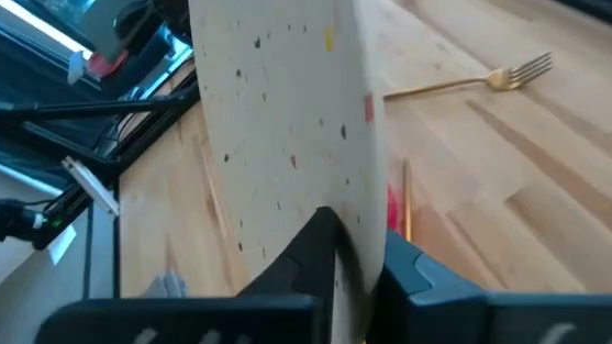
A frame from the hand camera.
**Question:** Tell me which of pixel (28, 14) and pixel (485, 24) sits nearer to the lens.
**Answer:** pixel (485, 24)

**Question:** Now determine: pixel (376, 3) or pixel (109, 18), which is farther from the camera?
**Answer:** pixel (109, 18)

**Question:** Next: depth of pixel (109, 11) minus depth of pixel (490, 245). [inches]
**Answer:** 33.4

